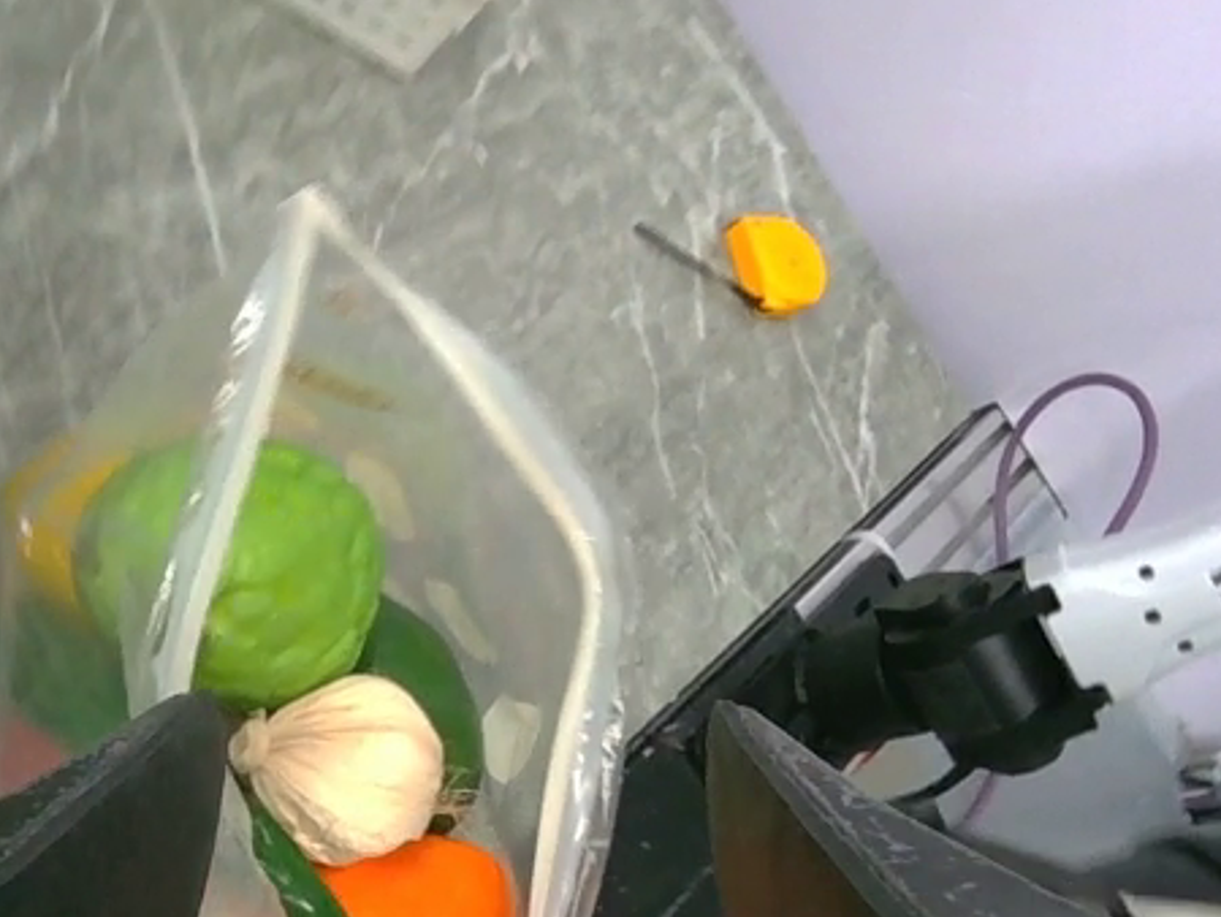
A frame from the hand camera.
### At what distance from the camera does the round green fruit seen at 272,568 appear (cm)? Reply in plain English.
Roughly 26.7 cm.

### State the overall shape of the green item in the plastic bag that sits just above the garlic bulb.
Roughly round, with a bumpy surface

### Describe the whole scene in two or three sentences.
An open clear plastic bag holding a garlic bulb and other colourful produce-like items sits on a grey, marble-patterned surface, with dark gripper fingers at the bottom of the view. A small tool-like item lies on the surface beyond the bag. Black and white mechanical parts with a looping cable are on the right, beside a pale lilac area.

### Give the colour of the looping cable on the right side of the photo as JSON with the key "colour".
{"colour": "purple"}

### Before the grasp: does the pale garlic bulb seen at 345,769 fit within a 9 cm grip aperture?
Yes.

